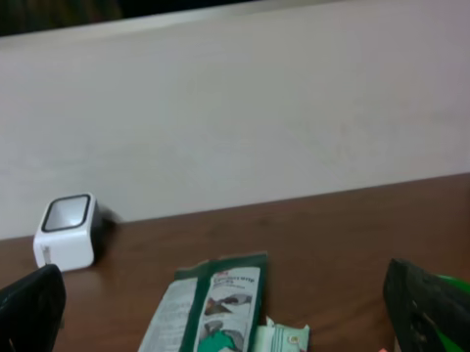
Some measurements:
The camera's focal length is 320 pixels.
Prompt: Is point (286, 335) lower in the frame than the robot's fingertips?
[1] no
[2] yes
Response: 2

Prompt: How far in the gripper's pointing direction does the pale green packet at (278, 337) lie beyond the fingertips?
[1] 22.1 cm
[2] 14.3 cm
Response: 2

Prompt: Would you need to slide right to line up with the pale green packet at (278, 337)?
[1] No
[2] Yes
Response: 2

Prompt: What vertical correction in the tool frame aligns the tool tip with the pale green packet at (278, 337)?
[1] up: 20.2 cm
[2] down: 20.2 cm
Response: 2

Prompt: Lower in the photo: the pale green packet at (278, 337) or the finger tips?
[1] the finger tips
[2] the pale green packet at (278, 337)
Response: 2

